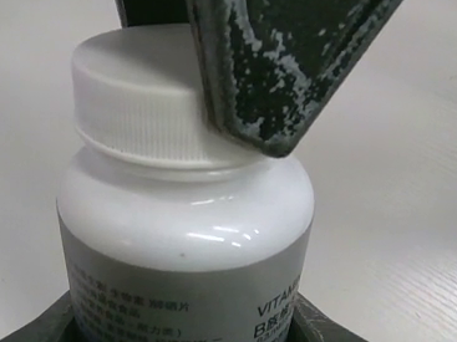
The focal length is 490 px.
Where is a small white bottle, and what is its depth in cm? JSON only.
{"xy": [184, 224], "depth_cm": 8.2}
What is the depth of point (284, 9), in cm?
6.1
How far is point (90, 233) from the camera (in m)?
0.09
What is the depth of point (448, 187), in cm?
38.4
